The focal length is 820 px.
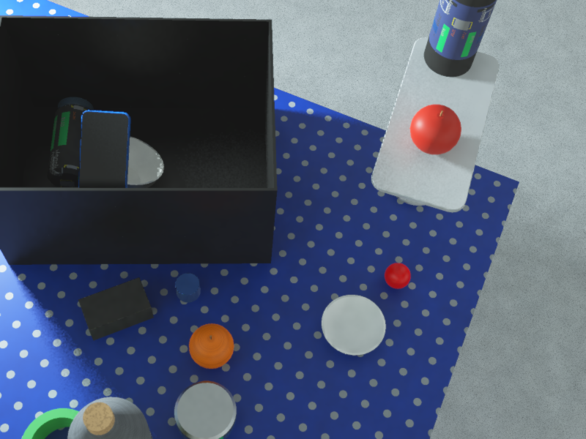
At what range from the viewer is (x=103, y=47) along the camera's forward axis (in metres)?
1.267

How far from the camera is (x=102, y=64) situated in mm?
1301

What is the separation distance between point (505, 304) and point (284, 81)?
906 mm

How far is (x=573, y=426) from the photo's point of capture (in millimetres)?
1977

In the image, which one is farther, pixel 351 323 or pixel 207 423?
pixel 351 323

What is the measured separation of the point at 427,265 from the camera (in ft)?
4.243

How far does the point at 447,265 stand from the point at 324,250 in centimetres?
19.6

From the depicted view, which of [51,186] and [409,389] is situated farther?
[51,186]

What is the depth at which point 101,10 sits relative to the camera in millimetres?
2524

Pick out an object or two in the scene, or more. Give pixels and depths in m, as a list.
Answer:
- phone [104, 149]: 1.233 m
- can [205, 411]: 1.124 m
- cylinder [187, 287]: 1.219 m
- box [116, 309]: 1.183 m

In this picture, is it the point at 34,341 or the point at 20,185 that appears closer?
the point at 34,341

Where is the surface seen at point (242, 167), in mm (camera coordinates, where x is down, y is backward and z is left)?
(-85, -1357, 83)

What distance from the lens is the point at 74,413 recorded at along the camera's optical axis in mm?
1100

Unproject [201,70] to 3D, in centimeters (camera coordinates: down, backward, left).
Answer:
(-24.0, -132.4, 14.7)

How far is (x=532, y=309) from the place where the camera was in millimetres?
2122

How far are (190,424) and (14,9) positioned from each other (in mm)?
848

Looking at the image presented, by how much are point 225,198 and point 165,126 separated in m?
0.339

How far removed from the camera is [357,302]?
123.9cm
